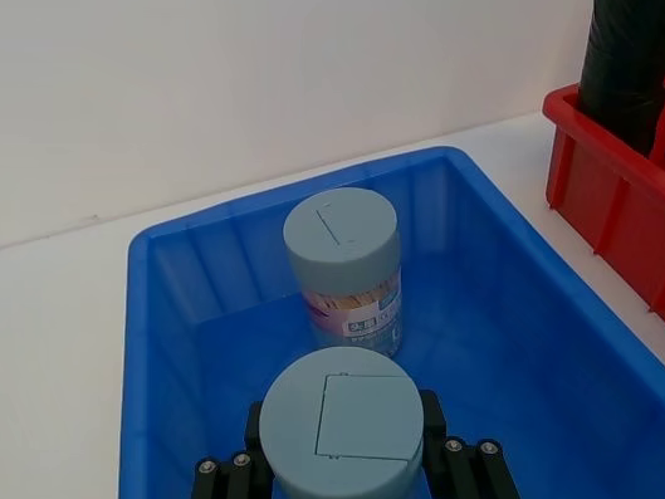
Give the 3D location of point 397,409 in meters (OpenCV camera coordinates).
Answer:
(0.021, 0.051, 0.157)

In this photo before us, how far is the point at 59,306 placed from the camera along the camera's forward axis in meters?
0.312

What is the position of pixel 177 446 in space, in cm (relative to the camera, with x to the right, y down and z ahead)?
(-5.7, 7.3, 18.2)

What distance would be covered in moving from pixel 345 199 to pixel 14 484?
0.208m

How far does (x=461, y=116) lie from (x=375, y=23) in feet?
0.359

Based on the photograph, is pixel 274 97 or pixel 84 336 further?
pixel 274 97

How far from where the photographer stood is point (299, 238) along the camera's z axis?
199mm

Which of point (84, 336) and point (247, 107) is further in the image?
point (247, 107)

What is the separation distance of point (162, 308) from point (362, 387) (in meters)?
0.105

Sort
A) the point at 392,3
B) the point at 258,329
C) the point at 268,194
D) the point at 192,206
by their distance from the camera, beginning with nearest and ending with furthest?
the point at 268,194, the point at 258,329, the point at 392,3, the point at 192,206

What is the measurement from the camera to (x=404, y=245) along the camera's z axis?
29.0 centimetres

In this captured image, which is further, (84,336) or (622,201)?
(84,336)

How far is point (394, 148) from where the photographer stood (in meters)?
0.399

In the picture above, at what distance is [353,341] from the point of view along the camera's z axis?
0.221 metres

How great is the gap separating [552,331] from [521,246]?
0.036 metres

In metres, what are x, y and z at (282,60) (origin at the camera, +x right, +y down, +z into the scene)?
(-0.034, -0.127, 0.333)

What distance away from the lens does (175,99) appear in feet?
1.082

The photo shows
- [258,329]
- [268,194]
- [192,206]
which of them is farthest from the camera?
[192,206]

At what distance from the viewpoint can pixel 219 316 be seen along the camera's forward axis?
28.1cm

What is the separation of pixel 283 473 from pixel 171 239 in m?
0.131

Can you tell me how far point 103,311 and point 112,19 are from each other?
176mm

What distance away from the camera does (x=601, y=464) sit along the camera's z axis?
0.189m

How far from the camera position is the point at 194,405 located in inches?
8.72
